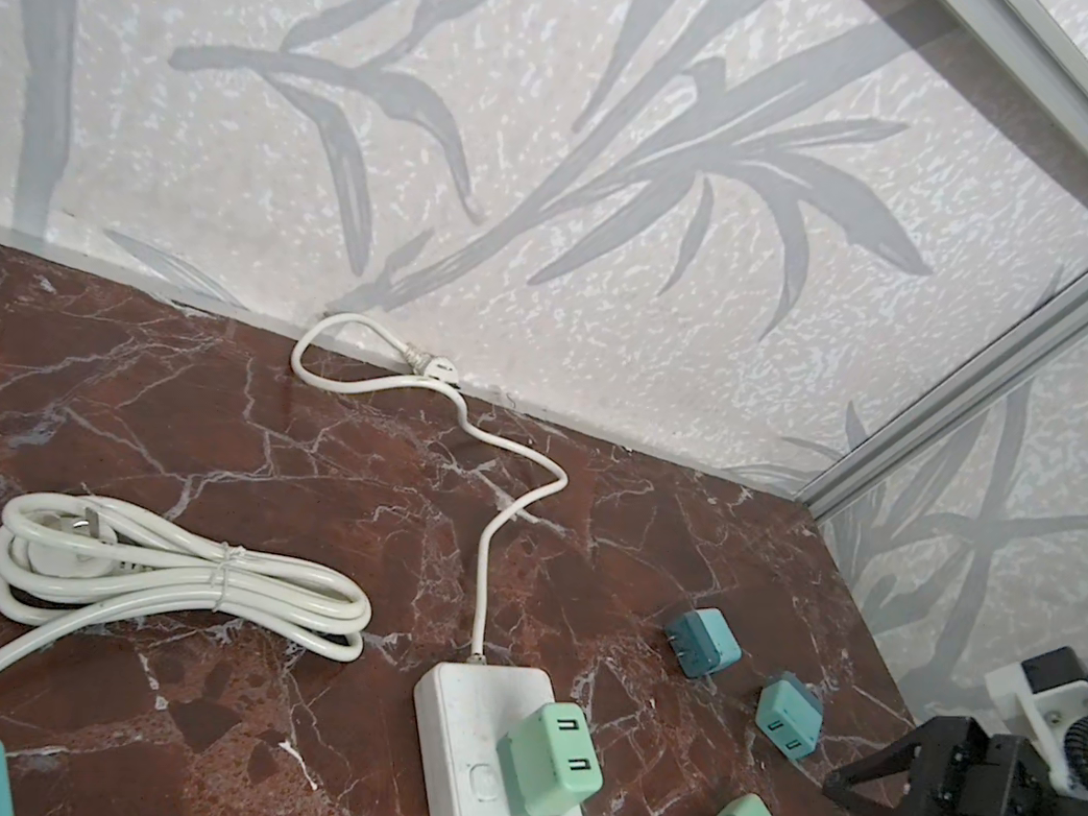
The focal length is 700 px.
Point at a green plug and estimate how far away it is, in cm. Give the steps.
Pixel: (553, 775)
Endpoints: (503, 775), (592, 749)
Size in the image = √((592 - 503)² + (775 - 749)²) = 93 px
Real size ≈ 4.8 cm
Depth = focal length × real size / size in the image = 700 × 4.8 / 93 = 36.1 cm
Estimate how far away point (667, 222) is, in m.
0.544
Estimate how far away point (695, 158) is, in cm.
50.7
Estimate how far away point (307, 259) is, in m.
0.514
